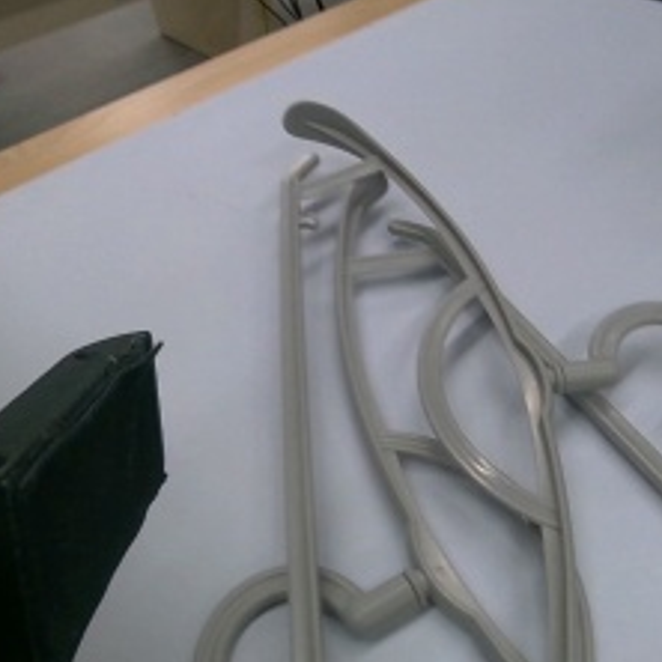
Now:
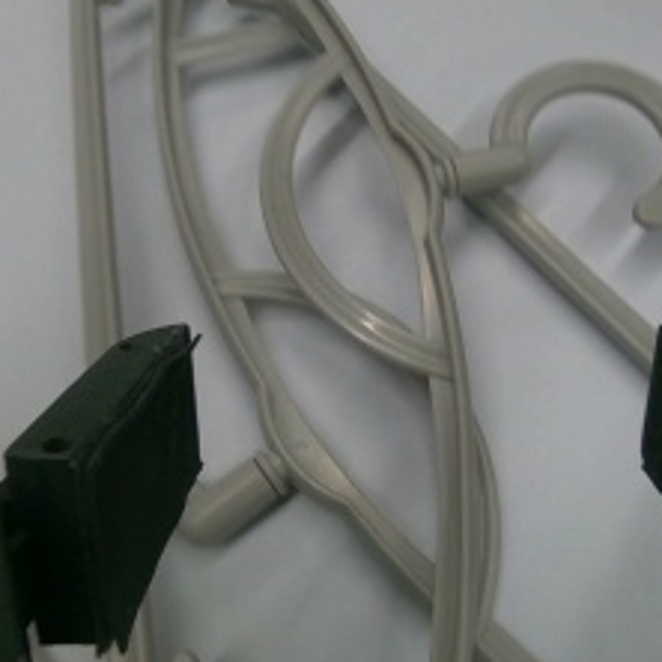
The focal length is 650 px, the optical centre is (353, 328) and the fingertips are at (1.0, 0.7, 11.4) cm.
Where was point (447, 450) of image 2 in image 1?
[555, 584]
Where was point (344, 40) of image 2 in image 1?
[480, 269]
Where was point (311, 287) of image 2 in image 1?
[447, 439]
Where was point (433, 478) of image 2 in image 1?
[544, 609]
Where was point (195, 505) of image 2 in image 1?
[355, 603]
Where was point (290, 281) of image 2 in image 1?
[433, 438]
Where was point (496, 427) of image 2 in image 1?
[592, 579]
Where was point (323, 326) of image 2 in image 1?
[457, 480]
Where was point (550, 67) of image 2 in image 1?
[635, 304]
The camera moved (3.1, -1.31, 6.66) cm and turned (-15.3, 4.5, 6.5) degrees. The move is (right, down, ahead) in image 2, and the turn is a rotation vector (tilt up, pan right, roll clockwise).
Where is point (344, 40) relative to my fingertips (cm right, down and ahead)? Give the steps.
Same point in image 1: (480, 269)
Lens distortion: small
With the camera's turn undone = (480, 269) rotated by (15.3, -4.5, -6.5) degrees = (416, 75)
Shift in x = 416 - 344 = 72 px
Pixels from centre = 416 - 353 = 63 px
Depth = (focal length * move right - pixels from centre * move ahead) / shift = (650 * 3.1 - 63 * 6.66) / 72 = (2015 - 419.58) / 72 = 1595.42 / 72 = 22.2 cm
Right of the camera = (x - centre x) * depth / focal length = (344 - 353) * 22.2 / 650 = -0.3 cm
Down from the camera = (y - centre y) * depth / focal length = (40 - 328) * 22.2 / 650 = -9.8 cm
Offset = (right, down, depth) - fingertips = (-0.3, -9.8, 22.2) - (1.0, 0.7, 11.4) = (-1.3, -10.5, 10.8) cm
Between the fingers? no
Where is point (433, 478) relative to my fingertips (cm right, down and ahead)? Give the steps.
Same point in image 1: (544, 609)
Lens distortion: small
With the camera's turn undone = (544, 609) rotated by (15.3, -4.5, -6.5) degrees = (497, 399)
Shift in y = 399 - 478 = -79 px
Pixels from centre = 399 - 328 = 71 px
Depth = (focal length * move down - pixels from centre * move ahead) / shift = (650 * (-1.31) - 71 * 6.66) / (-79) = (-851.5 - 472.86) / (-79) = -1324.36 / (-79) = 16.8 cm
Right of the camera = (x - centre x) * depth / focal length = (433 - 353) * 16.8 / 650 = 2.1 cm
Down from the camera = (y - centre y) * depth / focal length = (478 - 328) * 16.8 / 650 = 3.9 cm
Offset = (right, down, depth) - fingertips = (2.1, 3.9, 16.8) - (1.0, 0.7, 11.4) = (1.1, 3.2, 5.4) cm
Between the fingers? no
